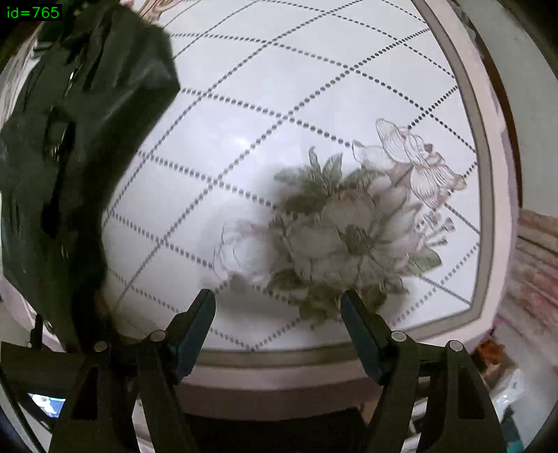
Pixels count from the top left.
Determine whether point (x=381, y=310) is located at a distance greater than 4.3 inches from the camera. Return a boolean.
true

